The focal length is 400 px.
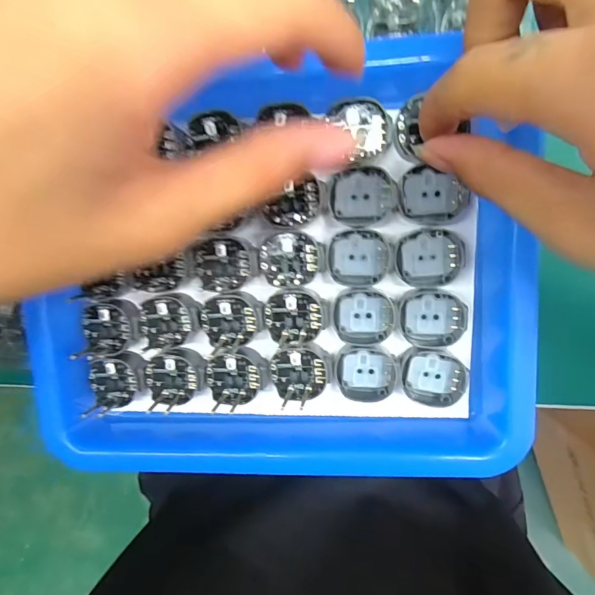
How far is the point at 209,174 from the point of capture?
0.104 m

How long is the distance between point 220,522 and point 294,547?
45 mm

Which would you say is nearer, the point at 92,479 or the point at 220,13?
the point at 220,13

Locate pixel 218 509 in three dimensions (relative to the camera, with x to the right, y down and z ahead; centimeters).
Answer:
(-4.9, 13.0, 24.8)

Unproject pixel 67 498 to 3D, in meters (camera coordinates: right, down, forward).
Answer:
(-0.599, 0.525, 1.056)

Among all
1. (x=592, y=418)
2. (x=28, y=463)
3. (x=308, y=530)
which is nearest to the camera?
(x=308, y=530)

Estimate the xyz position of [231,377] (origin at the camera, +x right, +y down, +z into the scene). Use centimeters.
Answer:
(-3.1, 3.7, 18.8)

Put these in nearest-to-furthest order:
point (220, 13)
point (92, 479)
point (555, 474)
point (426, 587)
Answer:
point (220, 13) → point (426, 587) → point (555, 474) → point (92, 479)

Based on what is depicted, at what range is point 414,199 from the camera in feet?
0.558

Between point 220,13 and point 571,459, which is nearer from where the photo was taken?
point 220,13

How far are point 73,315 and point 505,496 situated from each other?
383 mm

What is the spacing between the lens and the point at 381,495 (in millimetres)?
259

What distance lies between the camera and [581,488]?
75.8 centimetres

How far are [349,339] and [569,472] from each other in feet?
2.775

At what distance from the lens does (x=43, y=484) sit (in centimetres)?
101.6

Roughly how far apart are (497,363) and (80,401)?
189 mm

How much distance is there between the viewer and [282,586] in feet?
0.707

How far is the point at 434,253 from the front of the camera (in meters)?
0.173

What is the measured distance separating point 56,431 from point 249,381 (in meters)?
0.093

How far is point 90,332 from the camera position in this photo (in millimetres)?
191

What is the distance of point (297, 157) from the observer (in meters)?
0.112

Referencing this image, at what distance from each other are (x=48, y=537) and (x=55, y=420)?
119.5cm

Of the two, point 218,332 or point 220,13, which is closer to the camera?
point 220,13
